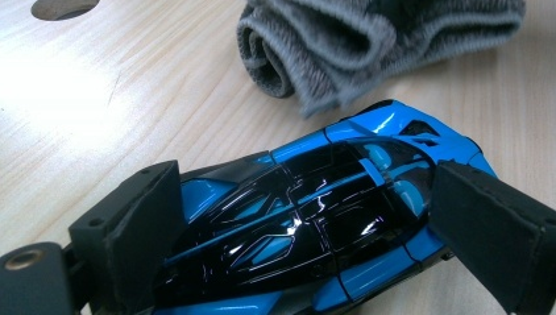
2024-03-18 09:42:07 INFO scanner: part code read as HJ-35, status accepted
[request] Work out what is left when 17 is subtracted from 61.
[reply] Subtracting 17 from 61 leaves 44.
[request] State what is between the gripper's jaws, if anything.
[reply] A blue and black toy car is between the gripper's jaws.
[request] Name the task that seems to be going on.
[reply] Picking up or placing a toy car
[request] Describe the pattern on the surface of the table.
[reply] Light wood grain
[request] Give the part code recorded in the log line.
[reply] HJ-35
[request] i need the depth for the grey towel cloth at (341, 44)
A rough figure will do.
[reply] Approx. 13 cm
